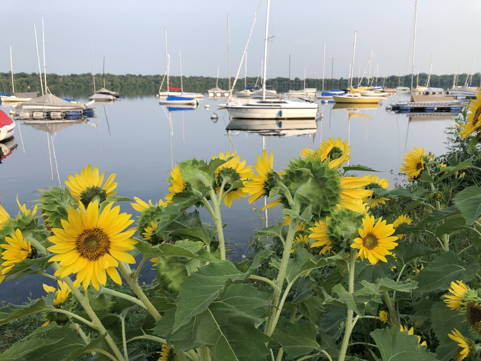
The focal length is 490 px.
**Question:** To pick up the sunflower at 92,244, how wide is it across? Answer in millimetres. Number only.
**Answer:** 109

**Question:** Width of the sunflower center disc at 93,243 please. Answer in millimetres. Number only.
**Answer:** 40

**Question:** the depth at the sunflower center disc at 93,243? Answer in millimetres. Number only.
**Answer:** 599

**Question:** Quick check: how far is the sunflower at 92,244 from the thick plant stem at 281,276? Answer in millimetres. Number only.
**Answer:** 237

